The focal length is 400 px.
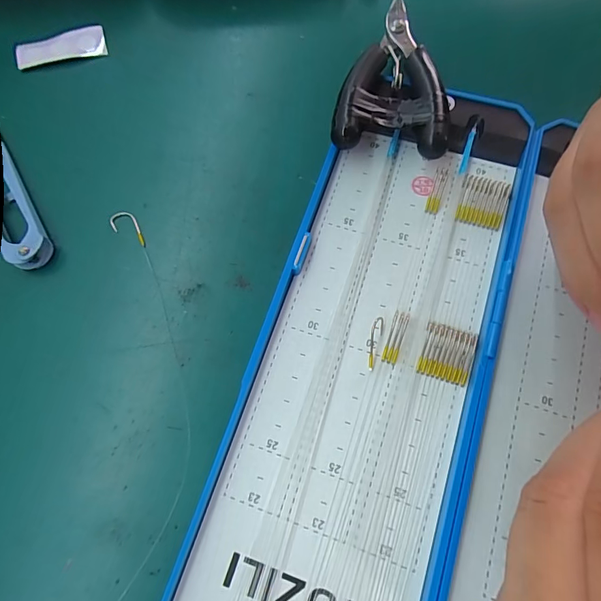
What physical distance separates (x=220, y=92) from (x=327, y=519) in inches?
8.23

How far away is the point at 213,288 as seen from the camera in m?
0.18

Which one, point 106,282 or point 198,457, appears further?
point 106,282

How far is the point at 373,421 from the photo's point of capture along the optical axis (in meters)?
0.16

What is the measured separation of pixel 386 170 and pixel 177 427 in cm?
14.8

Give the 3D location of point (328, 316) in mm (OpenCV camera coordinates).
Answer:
(12, 7, 172)

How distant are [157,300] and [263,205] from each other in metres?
0.07

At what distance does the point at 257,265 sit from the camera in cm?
18.4

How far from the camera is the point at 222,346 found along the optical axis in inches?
6.79

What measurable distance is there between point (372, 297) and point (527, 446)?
3.26 inches

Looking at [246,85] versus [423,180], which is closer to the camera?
[423,180]

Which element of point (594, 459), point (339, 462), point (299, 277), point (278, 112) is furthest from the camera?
point (278, 112)

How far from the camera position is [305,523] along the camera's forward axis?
148 millimetres

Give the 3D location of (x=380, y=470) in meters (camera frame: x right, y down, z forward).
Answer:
(0.030, 0.065, 0.152)

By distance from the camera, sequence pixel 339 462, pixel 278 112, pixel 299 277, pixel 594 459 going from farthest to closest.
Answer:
1. pixel 278 112
2. pixel 299 277
3. pixel 339 462
4. pixel 594 459

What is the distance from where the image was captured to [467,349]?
0.16 metres

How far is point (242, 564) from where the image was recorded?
0.14m

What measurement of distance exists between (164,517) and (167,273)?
10.0 centimetres

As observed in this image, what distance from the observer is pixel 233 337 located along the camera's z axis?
0.571ft

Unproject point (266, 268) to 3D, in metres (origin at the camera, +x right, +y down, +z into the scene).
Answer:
(-0.015, -0.015, 0.184)

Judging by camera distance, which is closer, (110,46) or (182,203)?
(182,203)

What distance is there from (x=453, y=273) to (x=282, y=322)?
77 mm

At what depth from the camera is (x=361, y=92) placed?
18.4cm
